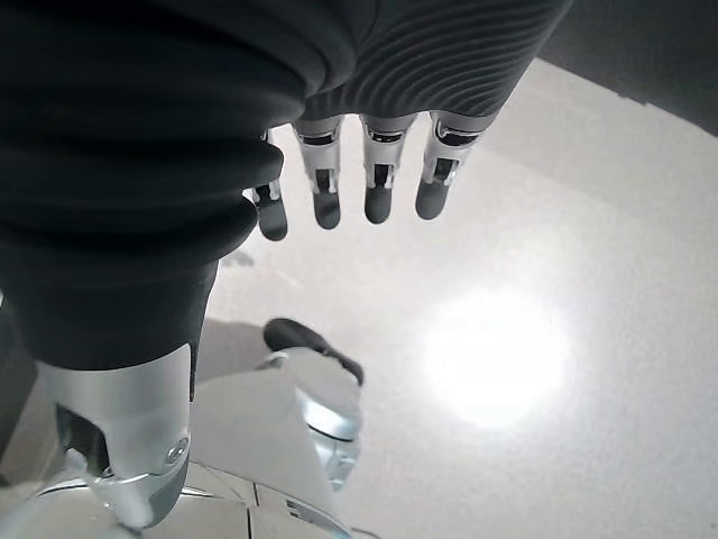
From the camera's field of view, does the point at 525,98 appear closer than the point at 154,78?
No

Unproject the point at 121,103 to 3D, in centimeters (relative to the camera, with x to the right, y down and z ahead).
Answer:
(-2.5, -1.8, 3.7)

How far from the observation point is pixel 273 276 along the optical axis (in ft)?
1.980

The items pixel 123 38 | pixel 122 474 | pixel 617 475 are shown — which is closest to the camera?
pixel 123 38

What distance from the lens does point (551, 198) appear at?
1.911 feet

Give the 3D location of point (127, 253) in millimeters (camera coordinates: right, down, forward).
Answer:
(-30, -3, 45)

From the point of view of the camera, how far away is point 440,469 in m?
0.572

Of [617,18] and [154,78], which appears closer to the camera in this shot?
[154,78]

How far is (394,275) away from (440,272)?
0.078 metres

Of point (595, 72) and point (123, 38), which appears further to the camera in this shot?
point (595, 72)

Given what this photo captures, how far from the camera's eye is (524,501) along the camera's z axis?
561 millimetres

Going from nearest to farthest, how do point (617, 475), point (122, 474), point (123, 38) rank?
point (123, 38)
point (122, 474)
point (617, 475)

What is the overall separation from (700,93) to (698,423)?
0.552 meters

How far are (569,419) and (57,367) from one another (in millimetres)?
690

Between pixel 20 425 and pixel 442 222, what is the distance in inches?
32.27

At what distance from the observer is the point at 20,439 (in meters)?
0.602

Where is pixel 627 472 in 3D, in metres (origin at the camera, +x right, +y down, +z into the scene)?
(0.444, 0.325, 0.562)

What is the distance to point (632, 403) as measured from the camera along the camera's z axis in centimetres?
56.7

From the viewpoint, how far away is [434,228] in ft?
1.937

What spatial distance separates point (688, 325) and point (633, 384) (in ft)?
0.443

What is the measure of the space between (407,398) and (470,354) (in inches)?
5.05

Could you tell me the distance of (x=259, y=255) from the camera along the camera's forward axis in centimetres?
60.7

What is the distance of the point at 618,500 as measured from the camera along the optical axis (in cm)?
56.1
